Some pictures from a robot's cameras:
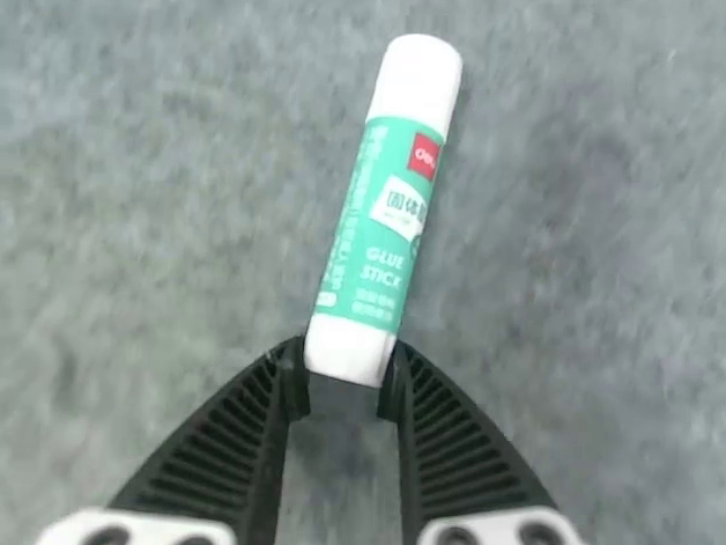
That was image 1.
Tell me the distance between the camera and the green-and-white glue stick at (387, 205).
Its depth is about 5.2 in.

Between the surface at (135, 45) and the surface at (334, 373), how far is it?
I'd say 3.9 in.

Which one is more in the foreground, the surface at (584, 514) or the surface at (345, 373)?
The surface at (345, 373) is nearer.

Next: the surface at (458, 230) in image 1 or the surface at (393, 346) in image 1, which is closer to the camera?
The closer one is the surface at (393, 346) in image 1.

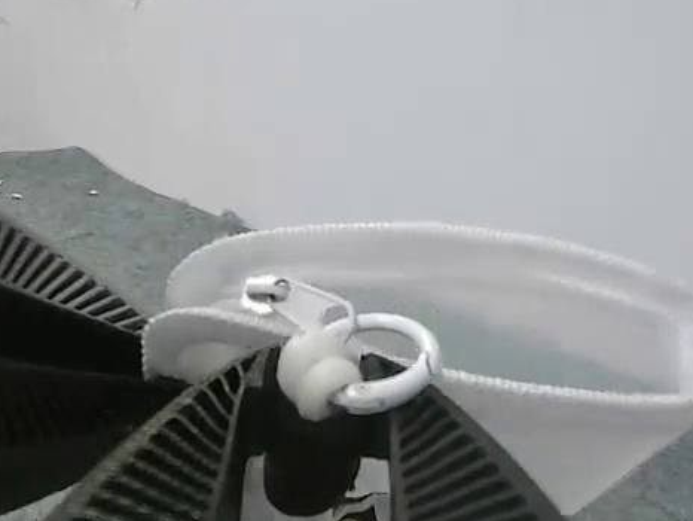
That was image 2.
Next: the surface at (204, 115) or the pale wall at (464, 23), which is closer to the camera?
The pale wall at (464, 23).

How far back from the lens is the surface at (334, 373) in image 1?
That's 4.8 in.

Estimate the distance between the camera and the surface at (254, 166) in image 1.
Around 5.5 in.

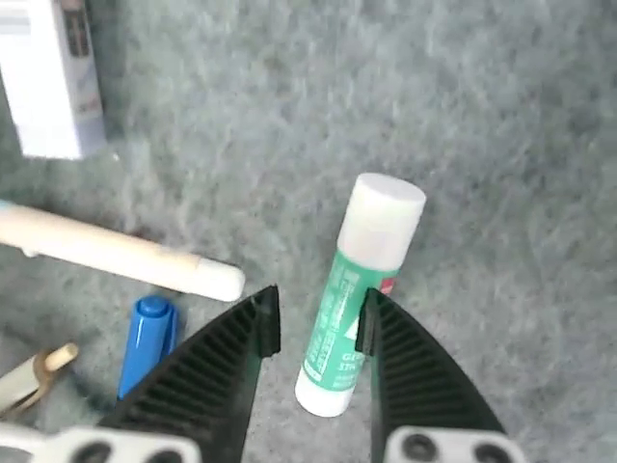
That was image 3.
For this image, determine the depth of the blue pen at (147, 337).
I'd estimate 5.7 in.

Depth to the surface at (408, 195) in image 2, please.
20.2 in.

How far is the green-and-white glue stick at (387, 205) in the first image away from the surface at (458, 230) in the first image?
Close to 1.1 in.

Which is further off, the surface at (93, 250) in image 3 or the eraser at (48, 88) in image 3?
The surface at (93, 250) in image 3 sits farther back.

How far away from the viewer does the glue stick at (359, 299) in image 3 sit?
5.3 in.

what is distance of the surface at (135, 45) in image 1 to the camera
Close to 5.5 in.

